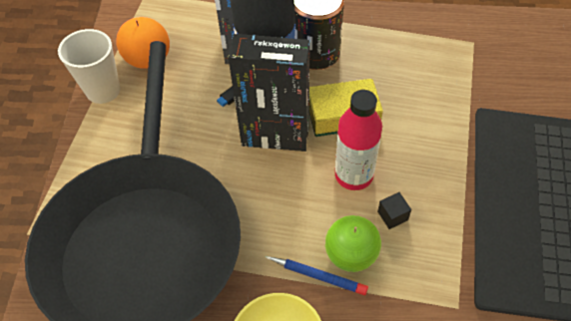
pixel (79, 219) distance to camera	31 inches
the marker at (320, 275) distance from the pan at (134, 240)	9 inches
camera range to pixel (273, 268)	29 inches
